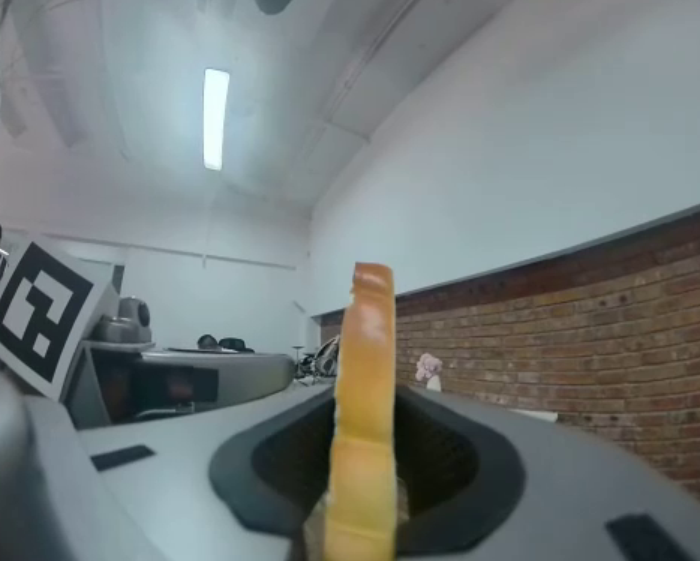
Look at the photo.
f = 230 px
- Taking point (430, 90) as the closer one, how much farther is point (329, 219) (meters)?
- 1.41 m.
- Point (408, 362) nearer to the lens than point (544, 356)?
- No.
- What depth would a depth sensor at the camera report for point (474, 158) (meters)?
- 1.02 m.
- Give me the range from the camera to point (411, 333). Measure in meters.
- 1.54 m.
